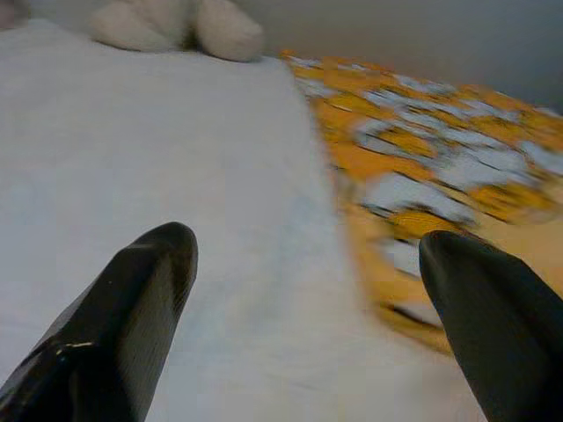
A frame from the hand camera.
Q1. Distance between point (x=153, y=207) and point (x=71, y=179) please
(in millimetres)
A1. 104

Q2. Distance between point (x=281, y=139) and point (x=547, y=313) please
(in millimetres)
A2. 556

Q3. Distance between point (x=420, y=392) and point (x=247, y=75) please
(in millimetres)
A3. 866

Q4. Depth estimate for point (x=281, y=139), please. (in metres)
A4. 0.600

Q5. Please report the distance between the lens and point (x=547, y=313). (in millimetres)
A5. 62

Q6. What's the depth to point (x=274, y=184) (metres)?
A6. 0.462

